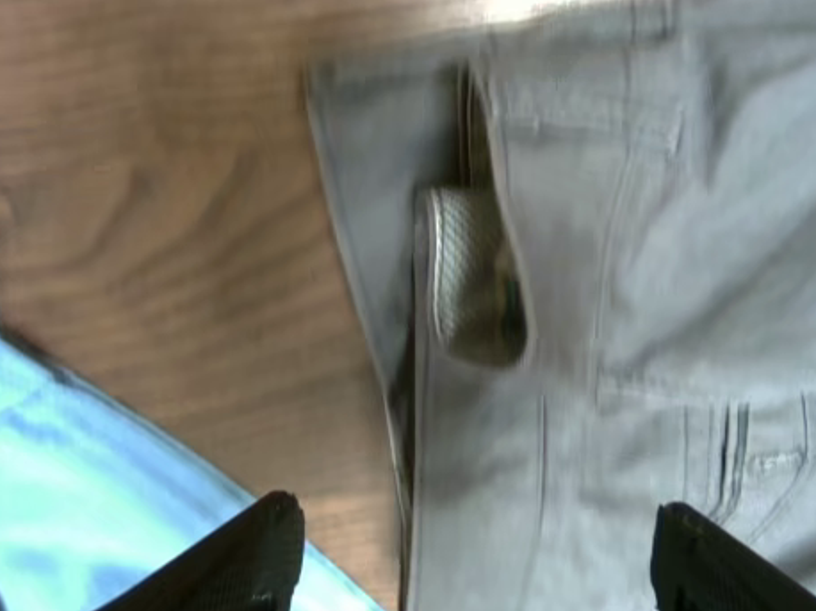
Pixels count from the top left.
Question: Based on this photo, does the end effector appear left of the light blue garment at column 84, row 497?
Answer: no

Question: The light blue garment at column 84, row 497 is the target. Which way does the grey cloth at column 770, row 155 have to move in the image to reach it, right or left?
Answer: left

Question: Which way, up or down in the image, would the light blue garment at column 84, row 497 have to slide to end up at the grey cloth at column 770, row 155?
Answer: up

